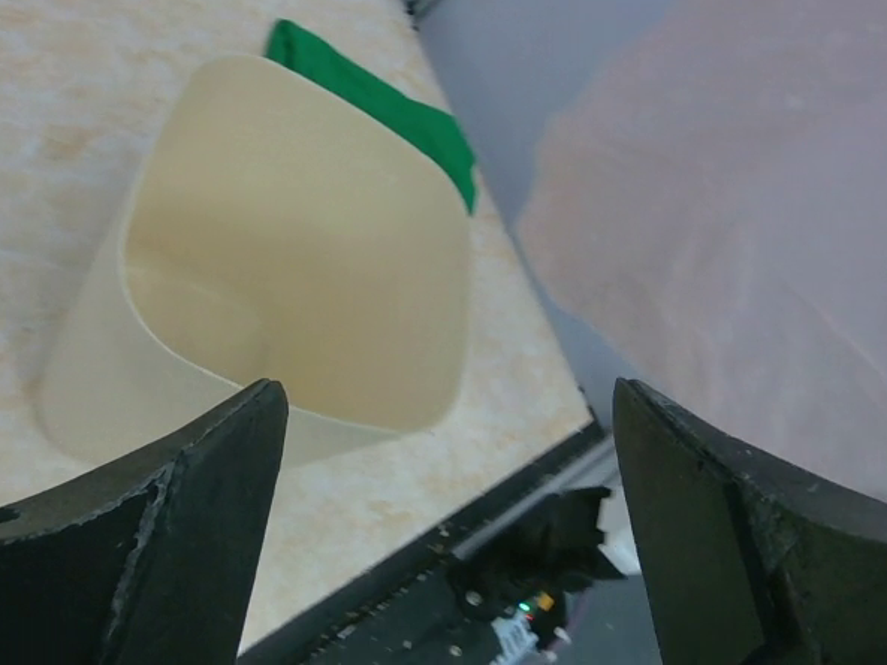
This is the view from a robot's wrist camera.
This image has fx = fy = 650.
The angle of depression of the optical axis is 44 deg.
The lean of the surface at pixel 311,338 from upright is 4 deg.
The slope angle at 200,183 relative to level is 88 deg.
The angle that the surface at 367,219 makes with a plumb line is 2 deg.
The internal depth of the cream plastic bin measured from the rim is 0.26m.
